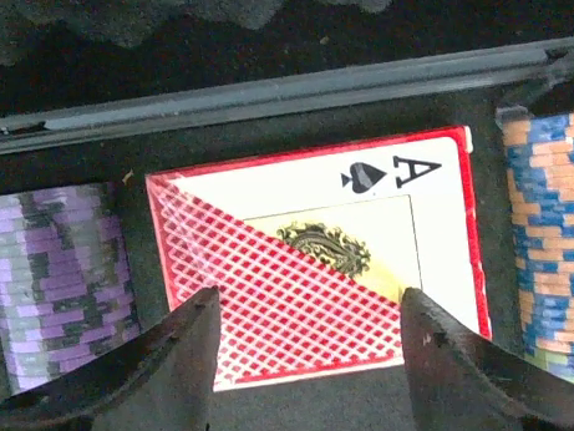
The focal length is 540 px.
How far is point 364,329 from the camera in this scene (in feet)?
0.49

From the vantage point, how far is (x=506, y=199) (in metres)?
0.15

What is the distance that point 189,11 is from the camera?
14.3 cm

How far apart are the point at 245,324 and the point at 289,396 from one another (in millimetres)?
30

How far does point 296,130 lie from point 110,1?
0.06m

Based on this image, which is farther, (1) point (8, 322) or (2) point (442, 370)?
(1) point (8, 322)

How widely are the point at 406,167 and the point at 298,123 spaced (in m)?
0.03

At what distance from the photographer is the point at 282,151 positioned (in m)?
0.16

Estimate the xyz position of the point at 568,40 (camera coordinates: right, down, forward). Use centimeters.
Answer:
(7.7, -4.8, 14.3)

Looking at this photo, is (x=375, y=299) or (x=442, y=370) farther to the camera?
(x=375, y=299)

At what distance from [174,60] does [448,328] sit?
0.10 meters

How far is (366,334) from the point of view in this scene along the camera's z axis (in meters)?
0.15

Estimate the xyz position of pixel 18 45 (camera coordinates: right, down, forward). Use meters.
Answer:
(-0.070, -0.044, 0.144)

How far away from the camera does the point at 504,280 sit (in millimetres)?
157

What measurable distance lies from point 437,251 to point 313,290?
0.120ft

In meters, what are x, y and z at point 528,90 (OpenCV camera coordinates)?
(0.068, -0.035, 0.148)

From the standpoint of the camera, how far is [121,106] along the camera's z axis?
0.15 meters

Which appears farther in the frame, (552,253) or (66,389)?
(552,253)

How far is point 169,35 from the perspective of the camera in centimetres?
14.6

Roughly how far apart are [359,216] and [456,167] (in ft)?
0.10

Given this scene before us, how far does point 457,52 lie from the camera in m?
0.14
